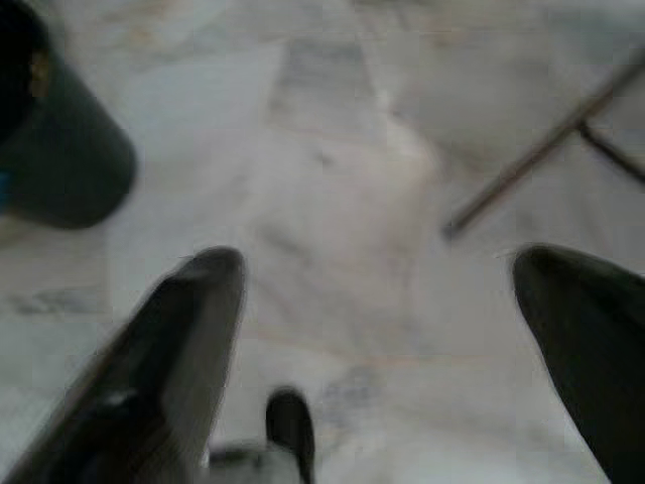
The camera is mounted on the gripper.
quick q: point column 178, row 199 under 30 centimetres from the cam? no
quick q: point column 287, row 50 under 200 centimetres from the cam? yes
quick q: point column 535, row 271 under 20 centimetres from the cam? yes
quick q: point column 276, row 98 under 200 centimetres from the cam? yes
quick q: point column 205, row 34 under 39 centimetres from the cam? no
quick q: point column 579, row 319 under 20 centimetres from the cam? yes
